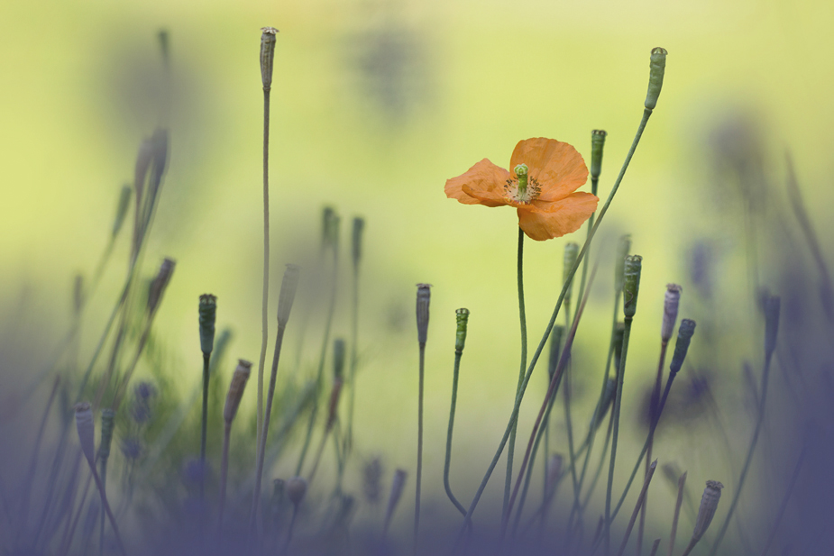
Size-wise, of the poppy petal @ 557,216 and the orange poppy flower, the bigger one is the orange poppy flower.
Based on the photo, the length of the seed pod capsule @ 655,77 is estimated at 0.020 metres.
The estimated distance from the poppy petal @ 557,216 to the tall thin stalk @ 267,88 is 0.104 metres.
